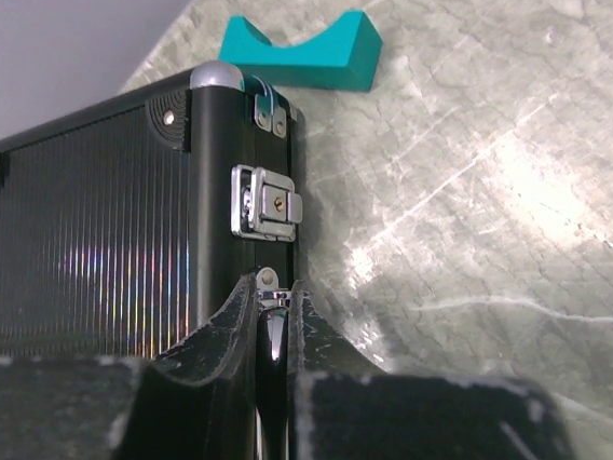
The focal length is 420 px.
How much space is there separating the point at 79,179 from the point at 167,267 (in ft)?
0.261

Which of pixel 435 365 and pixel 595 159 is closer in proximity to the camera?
pixel 595 159

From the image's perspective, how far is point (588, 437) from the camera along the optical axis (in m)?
0.142

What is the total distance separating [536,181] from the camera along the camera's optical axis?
0.520ft

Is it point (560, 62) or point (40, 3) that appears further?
point (40, 3)

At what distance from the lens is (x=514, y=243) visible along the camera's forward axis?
6.30 inches

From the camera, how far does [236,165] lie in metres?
0.163

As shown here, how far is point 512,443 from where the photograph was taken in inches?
1.20

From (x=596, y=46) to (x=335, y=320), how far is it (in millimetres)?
146

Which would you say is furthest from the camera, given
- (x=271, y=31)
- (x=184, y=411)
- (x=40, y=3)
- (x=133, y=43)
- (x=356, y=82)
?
(x=133, y=43)

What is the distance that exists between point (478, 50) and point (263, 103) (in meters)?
0.091

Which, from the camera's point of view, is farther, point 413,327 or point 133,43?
point 133,43

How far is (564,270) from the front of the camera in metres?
0.151

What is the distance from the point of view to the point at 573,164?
153 millimetres

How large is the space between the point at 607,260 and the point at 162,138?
170 millimetres

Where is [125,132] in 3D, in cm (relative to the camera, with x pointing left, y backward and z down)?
(8.1, -18.8, -4.4)

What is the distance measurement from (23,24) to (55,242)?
0.510 feet

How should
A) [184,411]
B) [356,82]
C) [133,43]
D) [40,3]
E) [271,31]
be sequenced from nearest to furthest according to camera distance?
[184,411], [356,82], [271,31], [40,3], [133,43]

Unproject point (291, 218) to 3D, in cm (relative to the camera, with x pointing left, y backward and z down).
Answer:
(0.6, -18.0, -0.5)

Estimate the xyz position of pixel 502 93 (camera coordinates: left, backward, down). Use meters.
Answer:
(-0.077, -0.168, -0.054)

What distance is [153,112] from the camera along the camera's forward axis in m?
0.174

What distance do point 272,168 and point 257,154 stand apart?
0.011 m

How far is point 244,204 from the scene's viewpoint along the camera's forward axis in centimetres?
16.1
